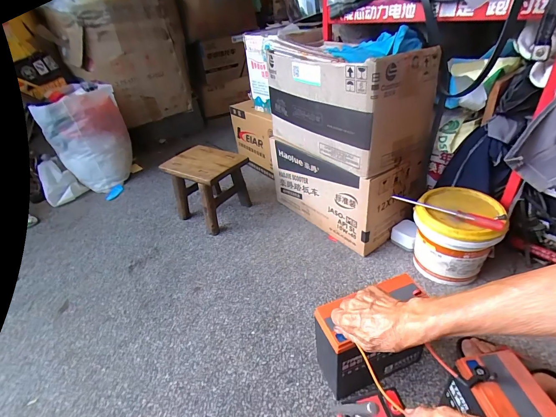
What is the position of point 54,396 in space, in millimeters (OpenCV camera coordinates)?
(-444, 373, 599)

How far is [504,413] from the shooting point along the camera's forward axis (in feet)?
1.17

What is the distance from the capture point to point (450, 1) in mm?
640

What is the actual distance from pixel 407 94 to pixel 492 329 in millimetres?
496

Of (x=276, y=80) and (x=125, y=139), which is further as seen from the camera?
(x=125, y=139)

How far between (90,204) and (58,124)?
340mm

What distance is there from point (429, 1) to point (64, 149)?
140.1 centimetres

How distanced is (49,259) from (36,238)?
7.39 inches

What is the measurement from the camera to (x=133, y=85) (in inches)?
59.50

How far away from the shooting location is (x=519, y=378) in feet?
1.24

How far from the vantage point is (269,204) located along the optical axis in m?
1.09

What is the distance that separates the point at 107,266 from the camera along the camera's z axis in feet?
2.98

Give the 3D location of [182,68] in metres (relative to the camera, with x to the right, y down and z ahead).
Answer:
(-0.505, -0.743, 1.597)

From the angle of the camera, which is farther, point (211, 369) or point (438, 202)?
point (438, 202)

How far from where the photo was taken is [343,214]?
0.81 m

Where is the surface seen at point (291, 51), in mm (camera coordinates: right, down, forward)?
(34, -400, 770)

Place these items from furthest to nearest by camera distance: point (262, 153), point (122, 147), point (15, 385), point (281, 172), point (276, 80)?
1. point (122, 147)
2. point (262, 153)
3. point (281, 172)
4. point (276, 80)
5. point (15, 385)

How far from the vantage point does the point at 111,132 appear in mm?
1314

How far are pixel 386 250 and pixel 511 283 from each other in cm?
53.5

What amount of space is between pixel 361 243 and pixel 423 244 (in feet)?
0.50

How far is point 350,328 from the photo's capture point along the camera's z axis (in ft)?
1.30

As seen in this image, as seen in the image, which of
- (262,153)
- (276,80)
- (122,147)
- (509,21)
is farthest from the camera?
(122,147)

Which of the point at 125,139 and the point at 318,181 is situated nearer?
the point at 318,181
